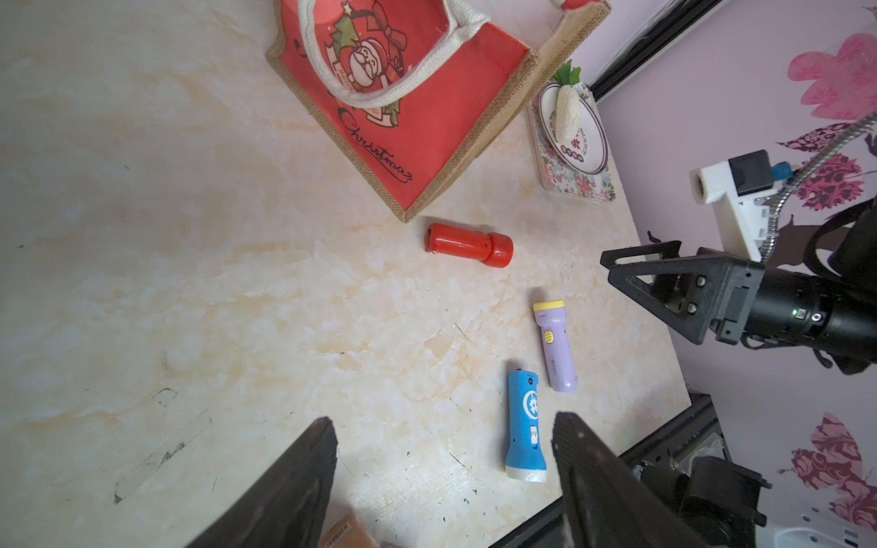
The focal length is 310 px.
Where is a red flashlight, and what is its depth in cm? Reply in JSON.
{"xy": [449, 240], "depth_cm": 39.3}
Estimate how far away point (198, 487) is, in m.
0.247
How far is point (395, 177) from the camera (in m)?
0.374
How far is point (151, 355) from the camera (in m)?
0.253
